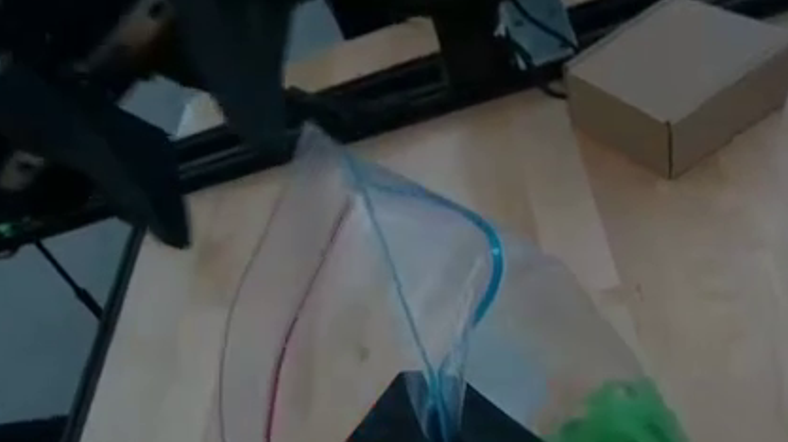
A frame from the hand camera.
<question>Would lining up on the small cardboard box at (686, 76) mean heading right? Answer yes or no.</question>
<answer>yes</answer>
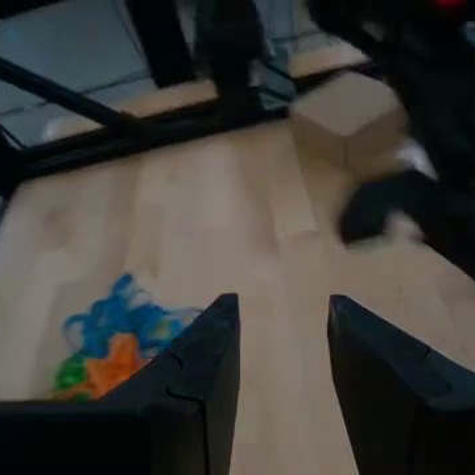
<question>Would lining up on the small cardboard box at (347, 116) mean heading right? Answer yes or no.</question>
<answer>yes</answer>
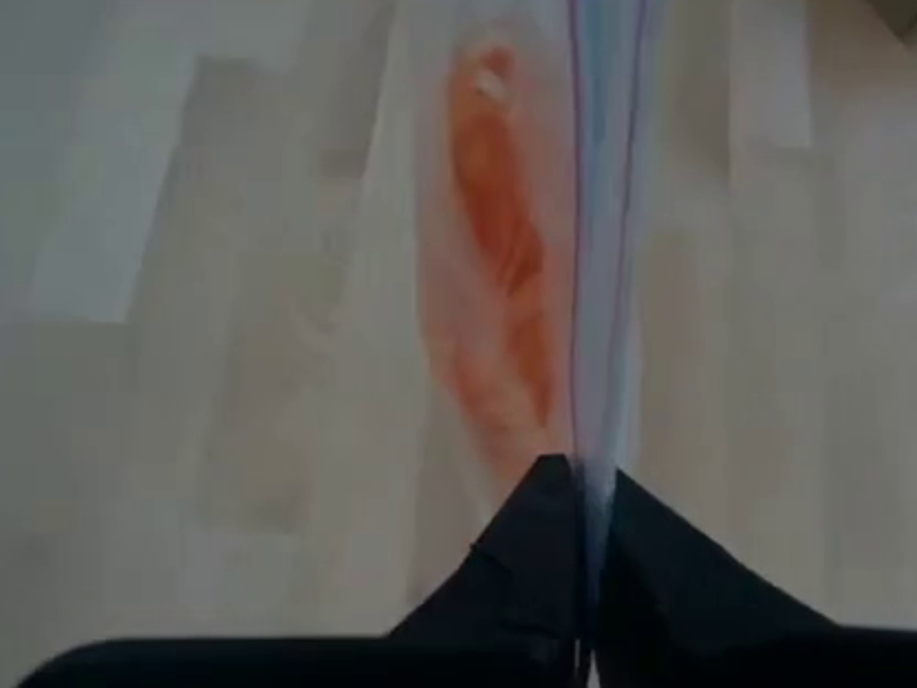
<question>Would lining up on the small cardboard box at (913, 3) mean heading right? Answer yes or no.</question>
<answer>yes</answer>
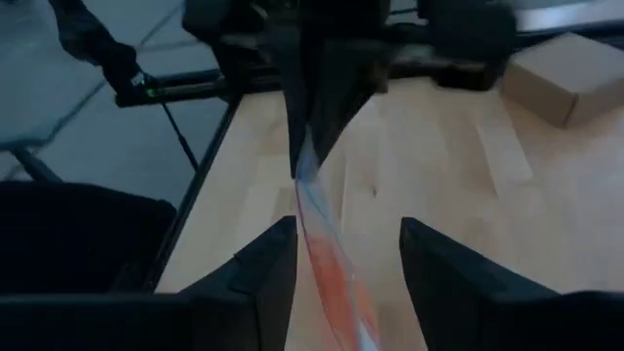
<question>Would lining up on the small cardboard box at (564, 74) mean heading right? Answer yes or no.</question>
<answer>yes</answer>
